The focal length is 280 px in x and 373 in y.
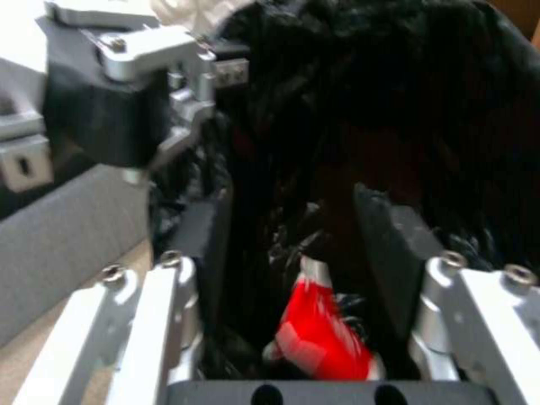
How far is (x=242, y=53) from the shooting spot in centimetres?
16.2

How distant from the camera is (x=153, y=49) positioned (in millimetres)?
118

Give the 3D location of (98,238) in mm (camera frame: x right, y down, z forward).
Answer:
(-379, 55, 602)

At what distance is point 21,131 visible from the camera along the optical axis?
0.335 ft

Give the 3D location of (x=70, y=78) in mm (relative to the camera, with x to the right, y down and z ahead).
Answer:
(-80, -38, 109)

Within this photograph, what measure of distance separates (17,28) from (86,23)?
0.029 m

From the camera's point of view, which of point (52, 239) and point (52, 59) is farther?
point (52, 239)

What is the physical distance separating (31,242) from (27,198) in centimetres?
7.1

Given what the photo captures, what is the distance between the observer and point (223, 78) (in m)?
0.154

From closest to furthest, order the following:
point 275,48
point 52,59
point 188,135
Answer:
point 52,59 < point 188,135 < point 275,48

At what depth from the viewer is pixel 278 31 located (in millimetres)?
183

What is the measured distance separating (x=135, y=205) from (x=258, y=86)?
20.94 inches

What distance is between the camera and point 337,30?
0.193 meters

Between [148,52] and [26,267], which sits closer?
[148,52]

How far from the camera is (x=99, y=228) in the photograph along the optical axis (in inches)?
23.43

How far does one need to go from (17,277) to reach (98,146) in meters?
0.592

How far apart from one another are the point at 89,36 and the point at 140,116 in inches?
1.56

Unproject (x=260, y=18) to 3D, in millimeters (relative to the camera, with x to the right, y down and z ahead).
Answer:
(-7, -91, 178)

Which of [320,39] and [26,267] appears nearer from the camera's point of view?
[320,39]

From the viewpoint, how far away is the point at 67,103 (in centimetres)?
11.1

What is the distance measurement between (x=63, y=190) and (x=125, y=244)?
0.536 ft

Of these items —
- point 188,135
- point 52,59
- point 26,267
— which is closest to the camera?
point 52,59

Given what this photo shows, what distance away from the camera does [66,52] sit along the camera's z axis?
0.367ft
